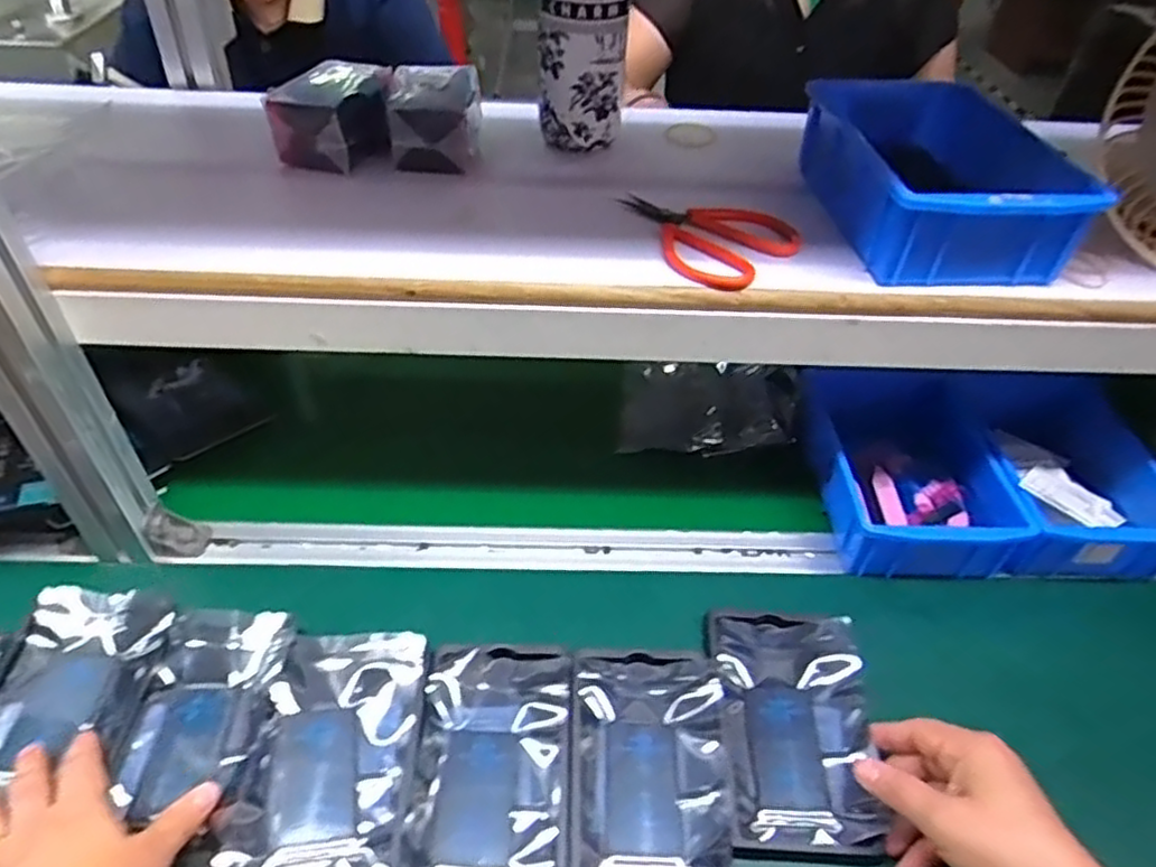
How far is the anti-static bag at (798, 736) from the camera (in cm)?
49.1
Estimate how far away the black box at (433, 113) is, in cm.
59.2
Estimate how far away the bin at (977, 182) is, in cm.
54.0
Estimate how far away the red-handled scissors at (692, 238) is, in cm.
51.3
